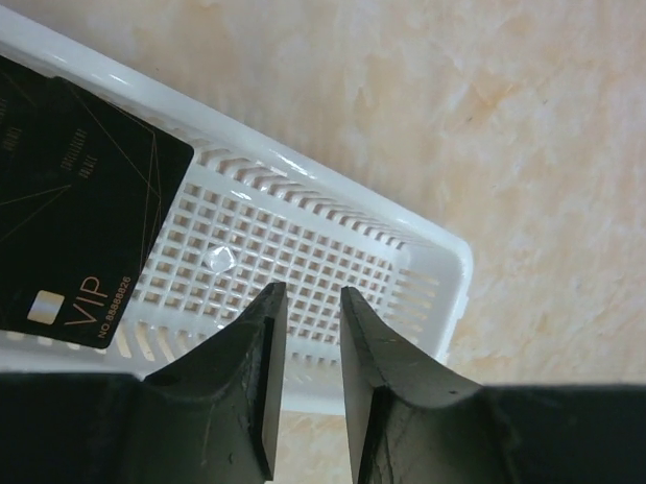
Depth of the spot at pixel x=566, y=191 from the viewer?
38.0 cm
depth from camera for the spot at pixel x=517, y=349
38.2 cm
what depth is the spot at pixel x=461, y=62 at
28.6 cm
closest to cam between the spot at pixel x=256, y=450 and the spot at pixel x=309, y=466?
The spot at pixel x=256, y=450
